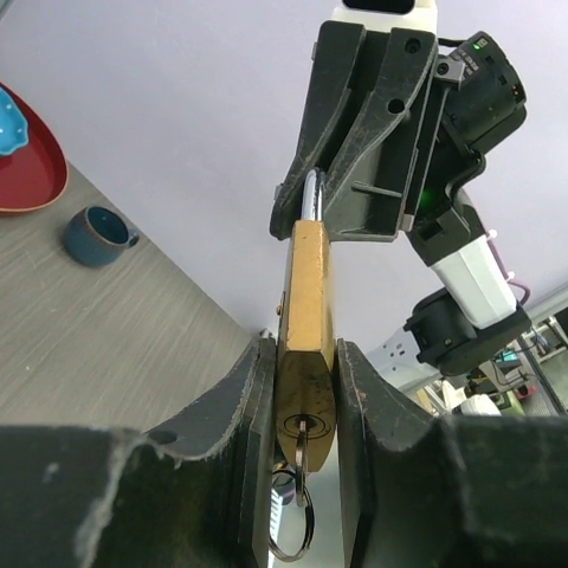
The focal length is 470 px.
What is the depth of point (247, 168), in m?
0.833
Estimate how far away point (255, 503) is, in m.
0.088
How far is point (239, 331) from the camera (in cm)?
92.5
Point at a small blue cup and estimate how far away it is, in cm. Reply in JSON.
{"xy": [96, 234], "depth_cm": 66.2}
